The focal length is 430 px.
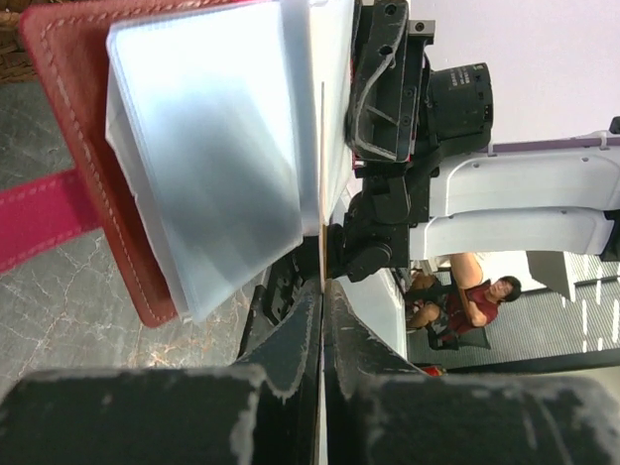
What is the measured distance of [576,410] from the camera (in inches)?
1.17

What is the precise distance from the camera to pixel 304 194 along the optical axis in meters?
0.178

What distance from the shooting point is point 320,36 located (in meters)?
0.156

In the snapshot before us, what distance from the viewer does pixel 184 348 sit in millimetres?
316

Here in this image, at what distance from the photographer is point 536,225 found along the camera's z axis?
412 millimetres

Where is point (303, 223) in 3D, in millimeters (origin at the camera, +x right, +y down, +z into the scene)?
(-3, -4, 186)

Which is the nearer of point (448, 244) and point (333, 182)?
point (333, 182)

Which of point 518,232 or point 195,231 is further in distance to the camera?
point 518,232

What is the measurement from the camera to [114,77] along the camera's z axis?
10.4cm

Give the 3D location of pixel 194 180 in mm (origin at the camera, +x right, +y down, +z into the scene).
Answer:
(-35, -16, 134)

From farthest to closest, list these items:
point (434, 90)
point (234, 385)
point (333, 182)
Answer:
point (434, 90), point (333, 182), point (234, 385)

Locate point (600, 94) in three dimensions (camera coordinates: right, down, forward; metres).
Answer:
(0.449, -0.213, 0.637)

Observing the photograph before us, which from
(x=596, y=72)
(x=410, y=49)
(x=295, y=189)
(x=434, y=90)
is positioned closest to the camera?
(x=295, y=189)

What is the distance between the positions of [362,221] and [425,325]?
11.389 ft

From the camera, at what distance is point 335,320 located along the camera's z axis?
0.329 feet

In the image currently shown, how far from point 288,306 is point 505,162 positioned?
26.1 centimetres

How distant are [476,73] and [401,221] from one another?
14.3 centimetres

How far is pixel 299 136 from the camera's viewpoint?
16.3 centimetres

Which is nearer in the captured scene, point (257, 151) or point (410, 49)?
point (257, 151)

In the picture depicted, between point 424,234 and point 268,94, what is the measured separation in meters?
0.315

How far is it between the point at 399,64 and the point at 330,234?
237mm

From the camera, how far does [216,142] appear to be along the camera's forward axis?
0.136m
